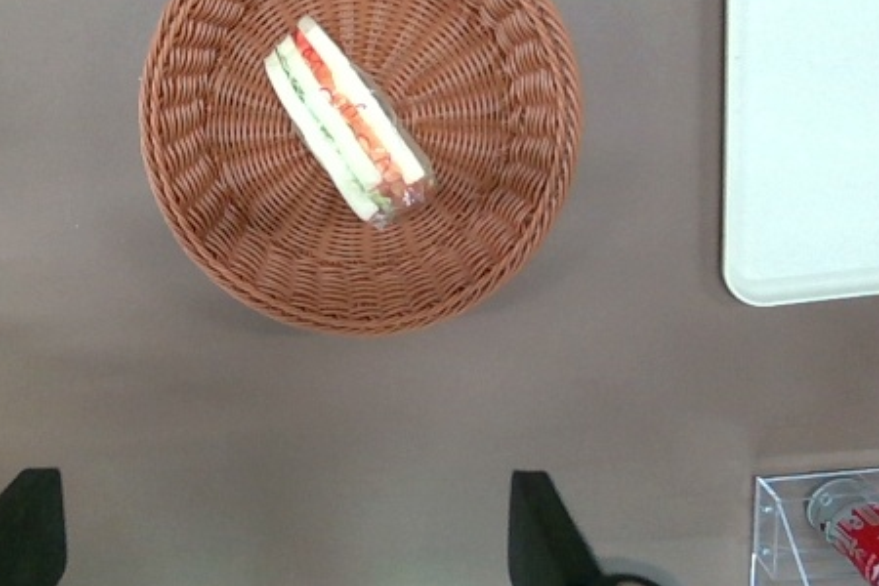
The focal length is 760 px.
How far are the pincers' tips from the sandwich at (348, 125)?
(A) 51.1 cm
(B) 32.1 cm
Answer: B
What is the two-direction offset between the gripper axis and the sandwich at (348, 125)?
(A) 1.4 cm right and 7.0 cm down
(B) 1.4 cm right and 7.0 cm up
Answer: B
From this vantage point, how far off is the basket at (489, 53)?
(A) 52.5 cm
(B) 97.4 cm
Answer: A
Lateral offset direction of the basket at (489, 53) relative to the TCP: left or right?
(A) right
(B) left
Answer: A
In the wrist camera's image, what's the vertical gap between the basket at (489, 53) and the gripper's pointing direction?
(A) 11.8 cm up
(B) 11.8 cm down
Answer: A
